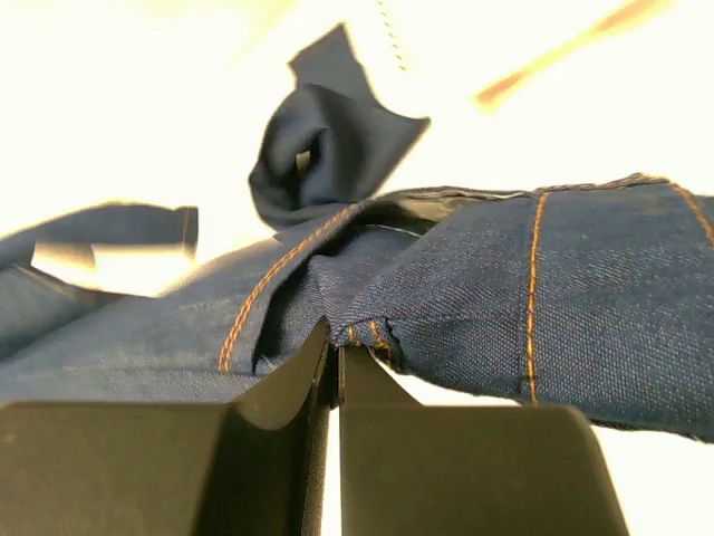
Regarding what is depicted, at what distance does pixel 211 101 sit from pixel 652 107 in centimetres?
56.1

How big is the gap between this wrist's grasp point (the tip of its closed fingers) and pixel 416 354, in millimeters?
47

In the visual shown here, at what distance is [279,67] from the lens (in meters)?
0.57

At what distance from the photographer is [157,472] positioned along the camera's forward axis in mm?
30

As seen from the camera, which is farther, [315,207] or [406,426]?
[315,207]

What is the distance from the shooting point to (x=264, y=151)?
495mm

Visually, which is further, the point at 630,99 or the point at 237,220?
the point at 237,220

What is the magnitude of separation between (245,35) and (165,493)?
2.031 feet

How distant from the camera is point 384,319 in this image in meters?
0.11

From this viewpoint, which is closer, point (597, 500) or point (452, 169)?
point (597, 500)

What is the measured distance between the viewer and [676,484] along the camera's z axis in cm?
32.9

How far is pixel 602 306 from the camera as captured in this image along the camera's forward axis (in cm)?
9.8

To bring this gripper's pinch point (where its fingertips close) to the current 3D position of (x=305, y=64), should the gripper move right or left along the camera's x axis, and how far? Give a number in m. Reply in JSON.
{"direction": "left", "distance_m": 0.058}

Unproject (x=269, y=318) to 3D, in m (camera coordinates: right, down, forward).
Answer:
(-0.032, 0.016, 0.158)

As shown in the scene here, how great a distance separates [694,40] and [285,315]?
0.36 meters

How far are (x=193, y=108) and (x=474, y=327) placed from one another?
26.24 inches

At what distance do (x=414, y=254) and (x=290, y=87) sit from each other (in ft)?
1.66

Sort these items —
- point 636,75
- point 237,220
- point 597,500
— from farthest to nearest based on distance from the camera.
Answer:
point 237,220, point 636,75, point 597,500

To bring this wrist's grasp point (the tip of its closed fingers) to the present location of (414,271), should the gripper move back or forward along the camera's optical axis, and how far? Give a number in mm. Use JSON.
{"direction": "back", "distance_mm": 33}

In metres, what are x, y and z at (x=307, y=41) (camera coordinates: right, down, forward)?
(-0.062, -0.289, 0.540)

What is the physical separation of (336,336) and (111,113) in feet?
2.10

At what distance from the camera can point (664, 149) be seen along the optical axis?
326 mm

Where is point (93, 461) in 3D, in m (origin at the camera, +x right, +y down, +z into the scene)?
(-0.019, 0.013, 0.031)

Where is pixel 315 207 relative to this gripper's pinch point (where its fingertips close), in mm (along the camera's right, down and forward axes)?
(-40, -91, 331)

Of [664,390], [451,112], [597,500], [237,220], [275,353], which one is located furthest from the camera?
[237,220]

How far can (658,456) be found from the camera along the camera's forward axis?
335 millimetres

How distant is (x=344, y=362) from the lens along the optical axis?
10.0 cm
